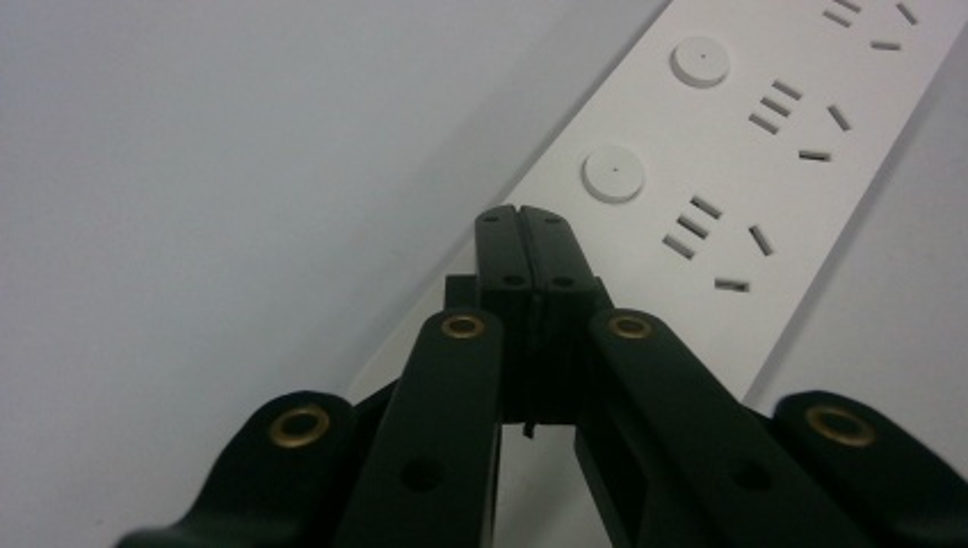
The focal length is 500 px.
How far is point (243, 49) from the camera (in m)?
0.168
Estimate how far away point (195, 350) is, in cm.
13.4
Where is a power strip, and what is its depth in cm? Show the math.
Pixel: (704, 172)
Edge pixels: (641, 36), (857, 205)
Apparent size = sqrt((857 - 641)**2 + (205 - 36)**2) = 274 px
True size ~ 6.8 cm
Depth = focal length * true size / apparent size = 500 * 6.8 / 274 = 12.4 cm
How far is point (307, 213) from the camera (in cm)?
14.8
